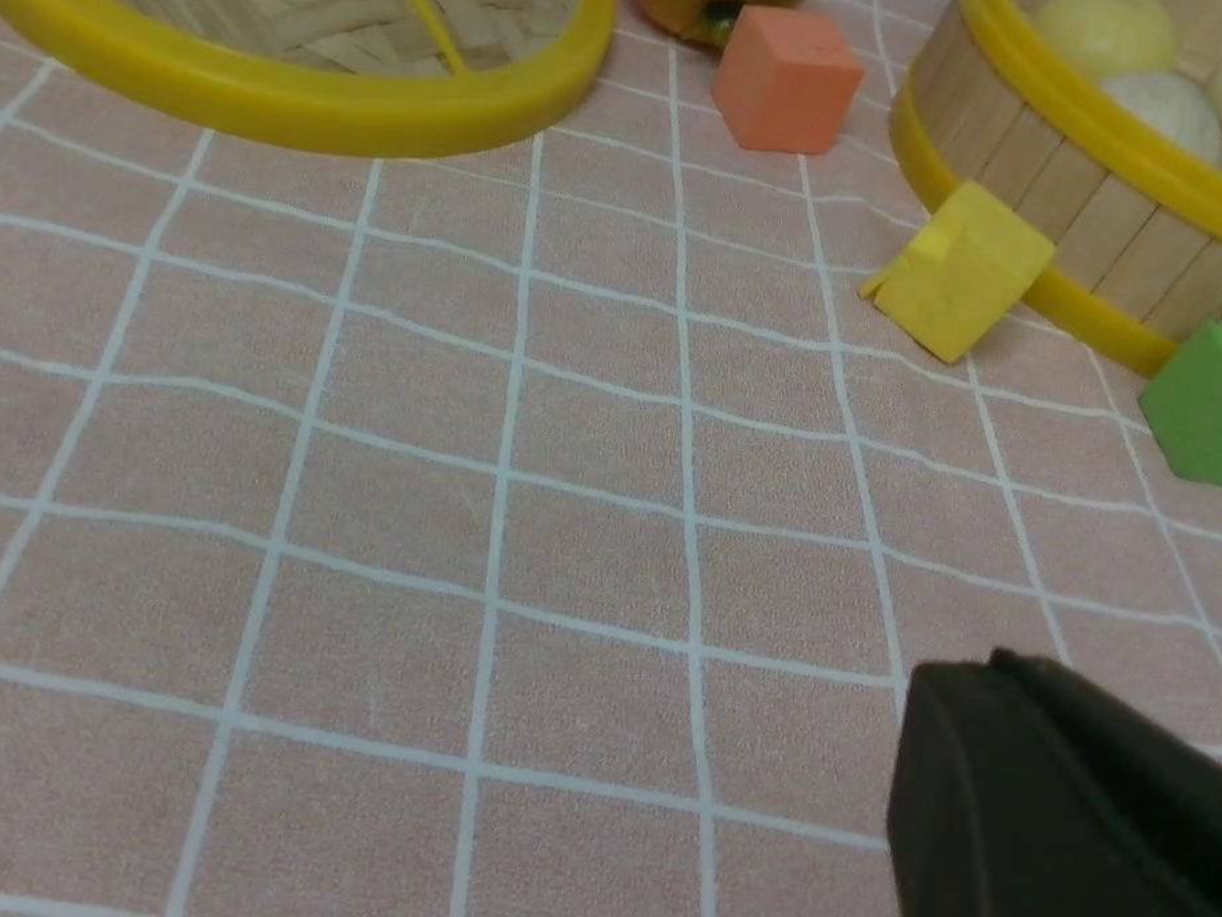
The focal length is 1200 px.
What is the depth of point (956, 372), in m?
0.37
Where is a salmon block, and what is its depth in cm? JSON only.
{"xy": [785, 85], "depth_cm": 40.6}
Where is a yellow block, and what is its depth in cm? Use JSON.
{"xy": [969, 265], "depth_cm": 35.2}
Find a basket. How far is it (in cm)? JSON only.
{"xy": [1182, 252], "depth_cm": 37.3}
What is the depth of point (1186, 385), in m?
0.37
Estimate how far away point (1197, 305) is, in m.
0.38
